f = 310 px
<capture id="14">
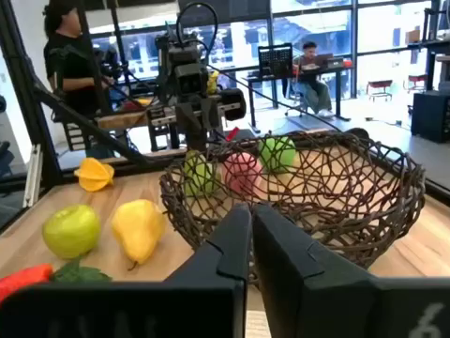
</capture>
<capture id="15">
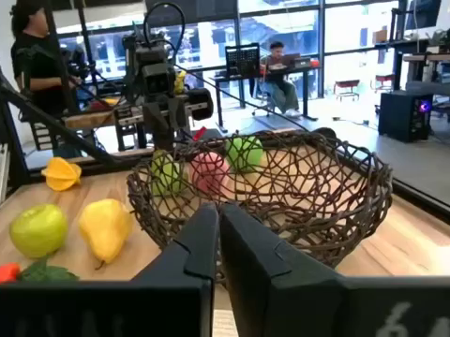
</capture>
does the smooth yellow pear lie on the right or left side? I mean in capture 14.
left

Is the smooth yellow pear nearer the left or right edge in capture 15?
left

